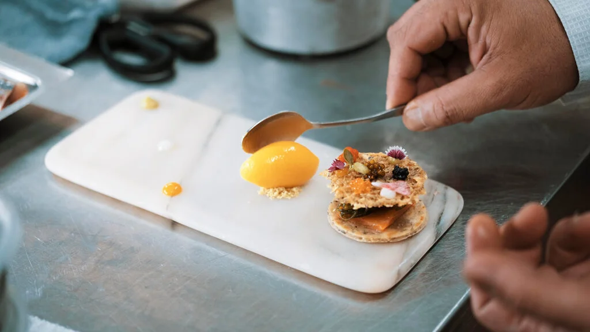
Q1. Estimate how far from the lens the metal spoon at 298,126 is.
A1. Roughly 579 mm

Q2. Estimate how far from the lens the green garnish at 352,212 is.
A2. Roughly 520 mm

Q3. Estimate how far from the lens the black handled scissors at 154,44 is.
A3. Roughly 703 mm

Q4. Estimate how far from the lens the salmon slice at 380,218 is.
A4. Roughly 515 mm

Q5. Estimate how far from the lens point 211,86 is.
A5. Roughly 697 mm

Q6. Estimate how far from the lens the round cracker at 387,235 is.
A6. Roughly 510 mm

